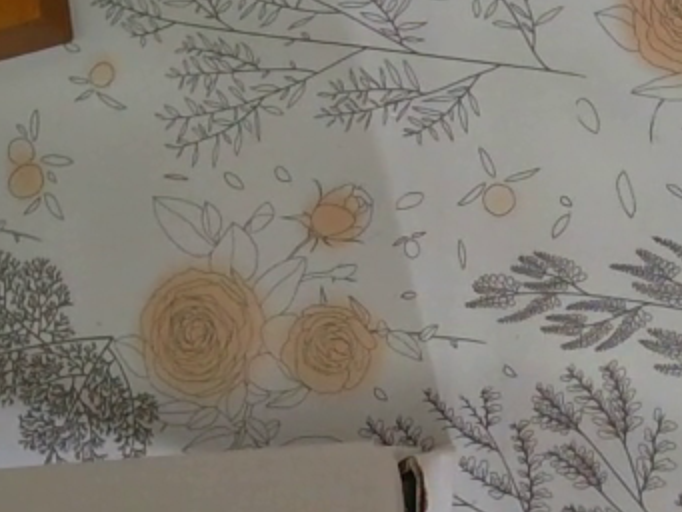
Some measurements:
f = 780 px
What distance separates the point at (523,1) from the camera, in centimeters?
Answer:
22.8 cm.
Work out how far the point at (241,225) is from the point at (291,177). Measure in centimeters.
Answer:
2.1 cm.
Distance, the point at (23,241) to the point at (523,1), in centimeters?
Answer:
17.2 cm.
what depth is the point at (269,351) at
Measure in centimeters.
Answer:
23.5 cm.
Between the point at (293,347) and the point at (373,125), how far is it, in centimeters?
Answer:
7.0 cm.
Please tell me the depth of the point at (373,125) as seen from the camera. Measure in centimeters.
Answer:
23.4 cm.
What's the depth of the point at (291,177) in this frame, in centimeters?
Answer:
23.9 cm.
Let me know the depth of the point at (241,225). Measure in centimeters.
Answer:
24.1 cm.
